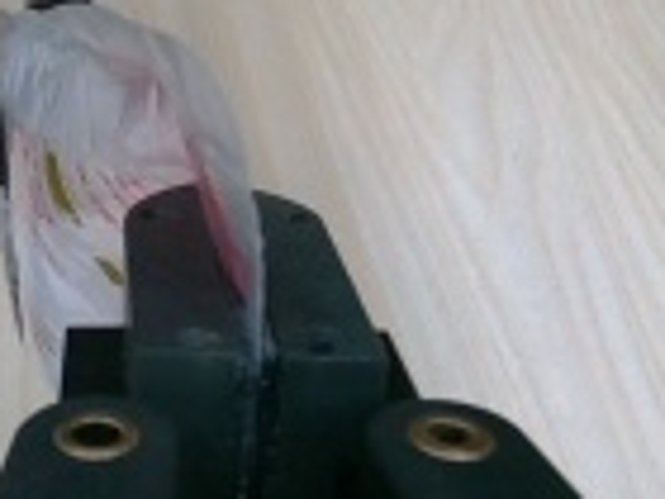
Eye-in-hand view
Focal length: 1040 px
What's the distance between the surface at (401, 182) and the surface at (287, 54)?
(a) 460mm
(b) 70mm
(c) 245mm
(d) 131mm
(b) 70mm
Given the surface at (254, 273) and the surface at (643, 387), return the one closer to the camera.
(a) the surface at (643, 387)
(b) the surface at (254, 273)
(b) the surface at (254, 273)
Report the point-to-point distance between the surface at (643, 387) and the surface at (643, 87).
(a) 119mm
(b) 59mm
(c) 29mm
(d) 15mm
(a) 119mm
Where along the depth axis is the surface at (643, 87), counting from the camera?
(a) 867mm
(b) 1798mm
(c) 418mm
(c) 418mm
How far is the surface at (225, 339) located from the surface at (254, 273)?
9mm
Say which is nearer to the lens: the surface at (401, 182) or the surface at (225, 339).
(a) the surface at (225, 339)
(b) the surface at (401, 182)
(a) the surface at (225, 339)
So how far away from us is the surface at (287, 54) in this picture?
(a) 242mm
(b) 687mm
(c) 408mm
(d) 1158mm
(c) 408mm
